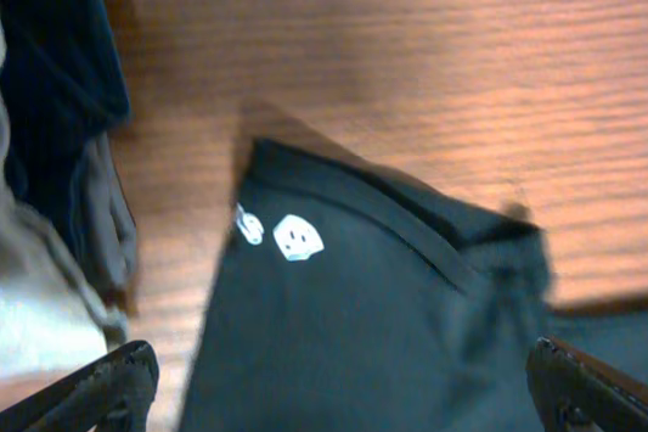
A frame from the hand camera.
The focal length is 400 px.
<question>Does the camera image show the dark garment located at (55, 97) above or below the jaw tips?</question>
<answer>The dark garment located at (55, 97) appears above the jaw tips in the camera image.</answer>
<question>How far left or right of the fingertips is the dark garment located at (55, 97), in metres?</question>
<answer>It's 0.09 m to the left.</answer>
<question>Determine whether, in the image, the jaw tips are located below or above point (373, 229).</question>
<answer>In the image, the jaw tips are below point (373, 229).</answer>
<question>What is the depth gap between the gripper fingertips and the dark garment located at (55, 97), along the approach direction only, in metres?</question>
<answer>0.05 m more.</answer>
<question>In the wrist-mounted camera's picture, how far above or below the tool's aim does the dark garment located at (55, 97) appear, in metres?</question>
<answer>Move 0.05 m up.</answer>
